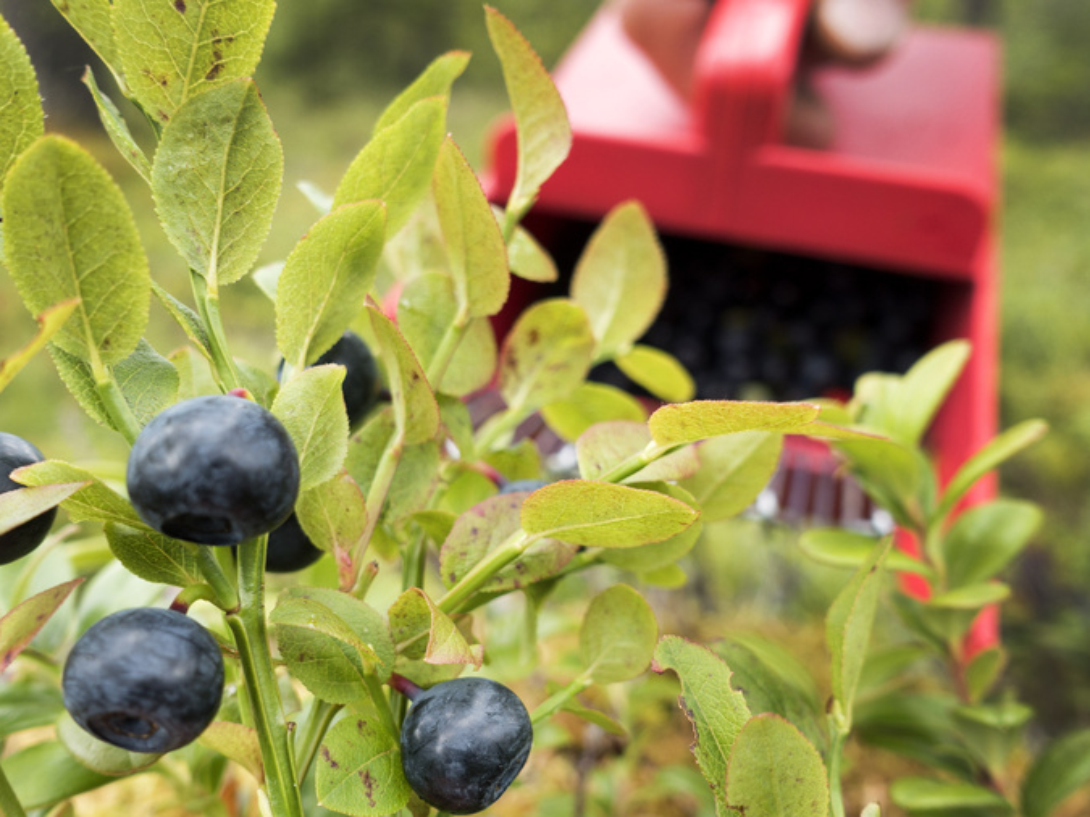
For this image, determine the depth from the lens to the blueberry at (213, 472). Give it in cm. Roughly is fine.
6 centimetres.
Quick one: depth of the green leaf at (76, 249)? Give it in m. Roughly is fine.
0.06 metres.
